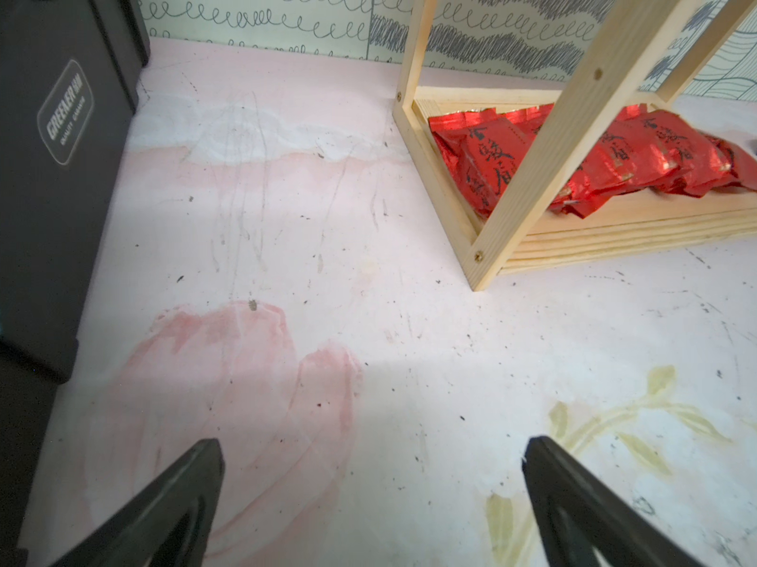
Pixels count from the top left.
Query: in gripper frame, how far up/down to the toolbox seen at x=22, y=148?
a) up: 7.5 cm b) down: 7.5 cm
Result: a) up: 7.5 cm
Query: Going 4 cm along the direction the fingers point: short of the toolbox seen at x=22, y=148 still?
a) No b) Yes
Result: b) Yes
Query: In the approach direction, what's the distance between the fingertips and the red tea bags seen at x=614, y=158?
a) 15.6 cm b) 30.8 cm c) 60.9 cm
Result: a) 15.6 cm
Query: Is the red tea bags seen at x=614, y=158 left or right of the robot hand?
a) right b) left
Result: a) right
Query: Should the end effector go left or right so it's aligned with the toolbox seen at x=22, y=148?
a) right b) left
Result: b) left
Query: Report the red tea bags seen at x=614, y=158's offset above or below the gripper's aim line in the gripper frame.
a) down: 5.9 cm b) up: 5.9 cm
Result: b) up: 5.9 cm
